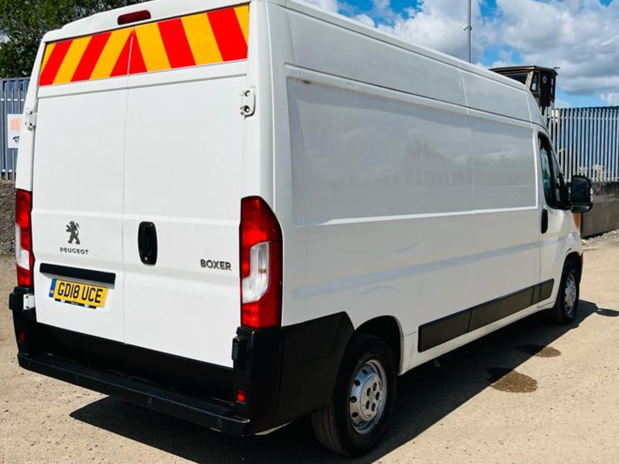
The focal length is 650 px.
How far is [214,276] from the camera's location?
3319mm

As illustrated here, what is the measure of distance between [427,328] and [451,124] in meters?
1.45

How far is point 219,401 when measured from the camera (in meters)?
3.37

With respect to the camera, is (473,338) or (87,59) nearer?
(87,59)

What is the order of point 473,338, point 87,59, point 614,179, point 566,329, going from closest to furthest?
point 87,59, point 473,338, point 566,329, point 614,179

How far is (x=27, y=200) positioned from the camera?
4.18 m

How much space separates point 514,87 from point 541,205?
114 cm

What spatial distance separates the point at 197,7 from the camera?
134 inches

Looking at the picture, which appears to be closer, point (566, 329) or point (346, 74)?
point (346, 74)

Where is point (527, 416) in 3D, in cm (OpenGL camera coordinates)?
(152, -129, -469)

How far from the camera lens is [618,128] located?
17302 mm

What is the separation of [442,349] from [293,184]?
2.12 meters

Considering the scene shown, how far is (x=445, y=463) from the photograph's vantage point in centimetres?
392

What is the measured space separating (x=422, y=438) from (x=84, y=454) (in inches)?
82.7

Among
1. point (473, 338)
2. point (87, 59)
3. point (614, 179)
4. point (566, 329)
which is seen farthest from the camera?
point (614, 179)

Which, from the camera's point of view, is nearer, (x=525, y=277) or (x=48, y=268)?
(x=48, y=268)

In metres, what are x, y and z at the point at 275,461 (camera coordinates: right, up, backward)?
(-0.20, -1.36, -3.93)

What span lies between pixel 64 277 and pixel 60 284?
0.17 ft

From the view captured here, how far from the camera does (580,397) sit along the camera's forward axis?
5087 millimetres

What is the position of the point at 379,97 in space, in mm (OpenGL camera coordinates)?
(416, 801, -3896)

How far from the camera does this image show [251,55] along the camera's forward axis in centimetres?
316

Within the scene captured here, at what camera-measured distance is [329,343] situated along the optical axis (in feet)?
11.5

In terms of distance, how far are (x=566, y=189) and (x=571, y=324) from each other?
168 centimetres
